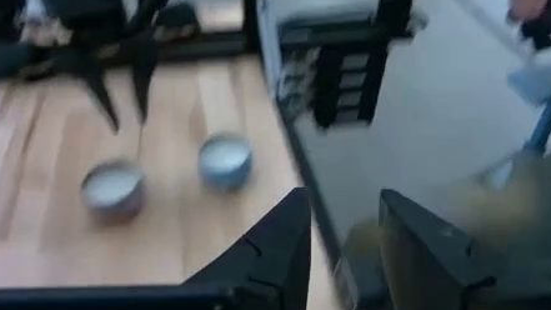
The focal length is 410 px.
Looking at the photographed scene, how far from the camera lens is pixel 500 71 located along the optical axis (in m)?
2.060

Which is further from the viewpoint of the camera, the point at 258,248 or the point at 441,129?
the point at 441,129

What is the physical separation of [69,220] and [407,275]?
1.422 feet

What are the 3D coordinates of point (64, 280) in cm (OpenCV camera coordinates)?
(-19.3, 11.5, 39.5)

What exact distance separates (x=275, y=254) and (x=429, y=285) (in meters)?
0.028

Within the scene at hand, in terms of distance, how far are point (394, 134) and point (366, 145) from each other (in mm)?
151

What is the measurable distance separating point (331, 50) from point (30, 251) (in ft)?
1.618

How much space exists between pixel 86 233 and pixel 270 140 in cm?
22.8

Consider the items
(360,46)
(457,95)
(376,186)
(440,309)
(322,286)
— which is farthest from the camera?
(457,95)

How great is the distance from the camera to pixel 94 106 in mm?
566

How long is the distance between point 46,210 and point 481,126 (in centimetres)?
177.5

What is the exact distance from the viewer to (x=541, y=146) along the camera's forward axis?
2.802ft

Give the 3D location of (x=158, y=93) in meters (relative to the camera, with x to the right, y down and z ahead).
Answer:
(-0.165, -0.089, 0.587)

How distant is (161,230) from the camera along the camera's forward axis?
1.413ft

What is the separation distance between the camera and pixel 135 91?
0.397 meters

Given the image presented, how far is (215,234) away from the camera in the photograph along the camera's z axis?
0.427 meters

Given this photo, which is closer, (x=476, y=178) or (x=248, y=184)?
(x=248, y=184)

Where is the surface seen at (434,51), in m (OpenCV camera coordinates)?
(0.897, -0.582, 2.186)

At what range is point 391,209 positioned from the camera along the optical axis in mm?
91

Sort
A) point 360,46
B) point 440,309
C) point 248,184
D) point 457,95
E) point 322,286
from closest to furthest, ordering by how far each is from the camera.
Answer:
point 440,309 < point 322,286 < point 248,184 < point 360,46 < point 457,95

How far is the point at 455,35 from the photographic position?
2.309m

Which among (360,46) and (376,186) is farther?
(376,186)

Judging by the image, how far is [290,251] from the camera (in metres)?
0.071
